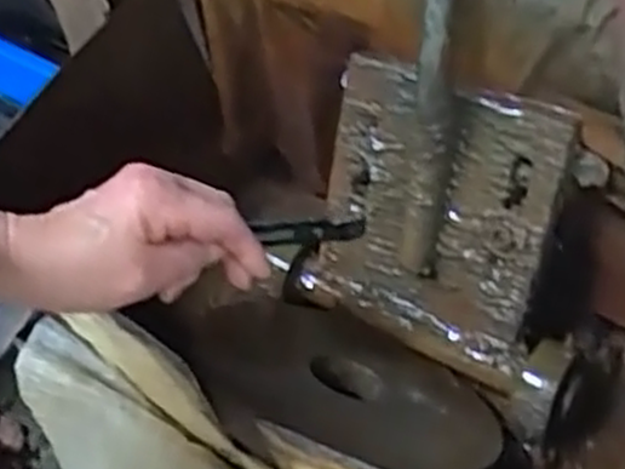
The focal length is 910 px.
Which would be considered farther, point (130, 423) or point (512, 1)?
point (130, 423)

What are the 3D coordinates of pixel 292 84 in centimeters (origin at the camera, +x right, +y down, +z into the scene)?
(-1.5, -11.4, 68.9)

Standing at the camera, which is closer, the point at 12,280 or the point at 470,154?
the point at 12,280

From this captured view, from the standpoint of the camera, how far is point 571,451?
1.963 ft

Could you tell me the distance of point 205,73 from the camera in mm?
686

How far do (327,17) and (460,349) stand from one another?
23.1 centimetres

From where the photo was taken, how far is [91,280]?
0.44m

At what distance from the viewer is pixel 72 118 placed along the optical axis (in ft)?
2.46

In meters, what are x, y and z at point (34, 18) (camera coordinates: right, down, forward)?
(-0.249, -0.193, 0.818)

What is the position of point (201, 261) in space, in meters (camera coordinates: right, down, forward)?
(-0.059, 0.014, 0.482)

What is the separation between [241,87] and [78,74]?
0.14 m

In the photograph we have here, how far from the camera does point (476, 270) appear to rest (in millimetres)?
577

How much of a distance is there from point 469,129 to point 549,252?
0.736 ft

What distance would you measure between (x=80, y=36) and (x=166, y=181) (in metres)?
0.29

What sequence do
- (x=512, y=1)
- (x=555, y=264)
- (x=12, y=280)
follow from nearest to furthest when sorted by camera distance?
(x=12, y=280) → (x=512, y=1) → (x=555, y=264)

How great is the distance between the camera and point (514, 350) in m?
0.58

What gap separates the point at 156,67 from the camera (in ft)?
2.26

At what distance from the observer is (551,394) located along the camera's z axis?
1.851 ft

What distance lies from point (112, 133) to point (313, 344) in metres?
0.27

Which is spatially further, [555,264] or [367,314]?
[555,264]

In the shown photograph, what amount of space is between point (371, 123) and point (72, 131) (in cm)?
29.0

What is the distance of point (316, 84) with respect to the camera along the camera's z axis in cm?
68.8

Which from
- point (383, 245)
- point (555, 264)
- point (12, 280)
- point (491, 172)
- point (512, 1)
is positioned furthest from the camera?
point (555, 264)
